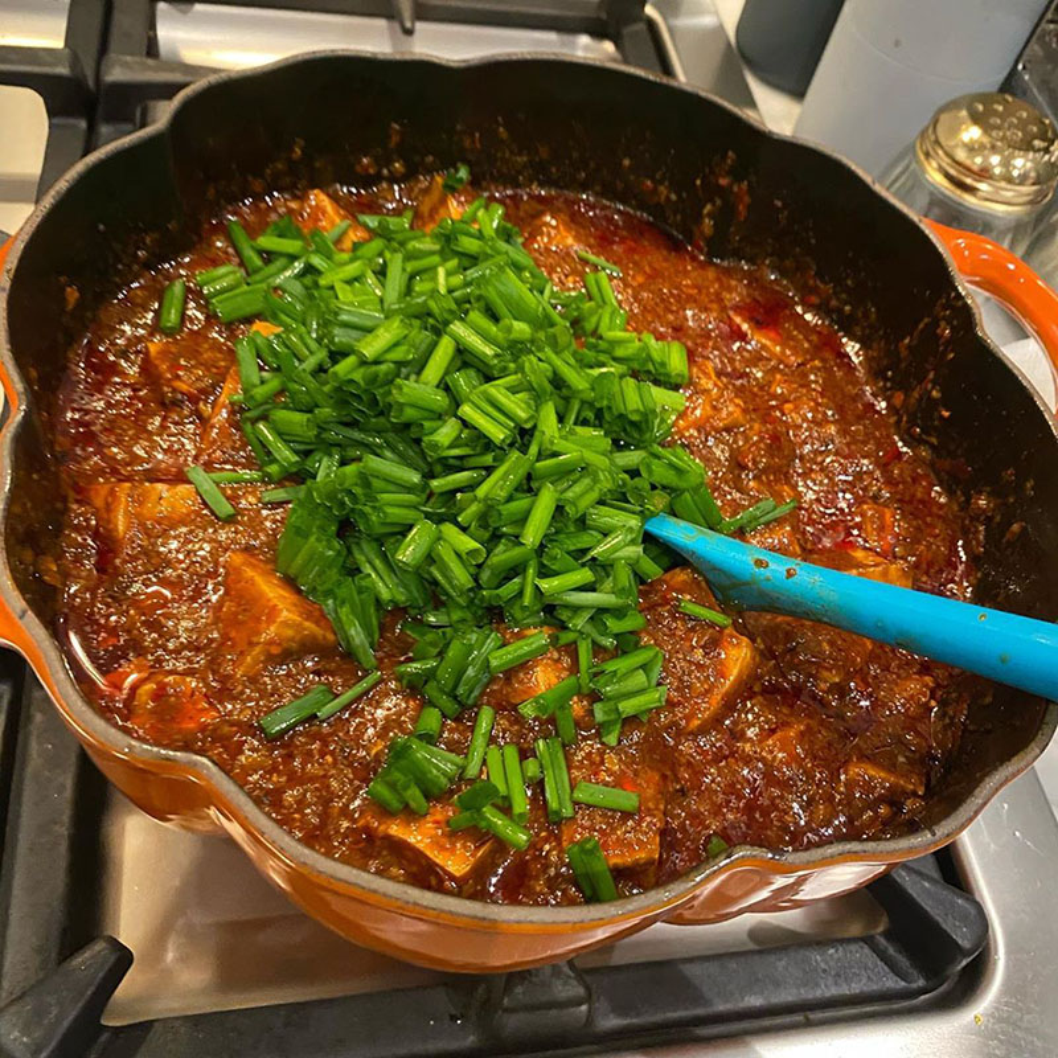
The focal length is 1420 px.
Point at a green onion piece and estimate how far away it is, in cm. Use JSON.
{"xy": [561, 779], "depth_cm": 28.7}
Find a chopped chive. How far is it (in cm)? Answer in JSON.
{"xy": [479, 741], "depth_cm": 28.9}
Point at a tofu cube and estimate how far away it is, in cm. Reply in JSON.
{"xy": [696, 651], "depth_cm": 31.0}
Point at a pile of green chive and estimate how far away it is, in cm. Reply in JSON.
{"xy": [460, 484], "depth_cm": 30.4}
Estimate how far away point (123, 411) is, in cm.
32.8
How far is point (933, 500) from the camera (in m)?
0.353
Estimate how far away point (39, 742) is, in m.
0.298
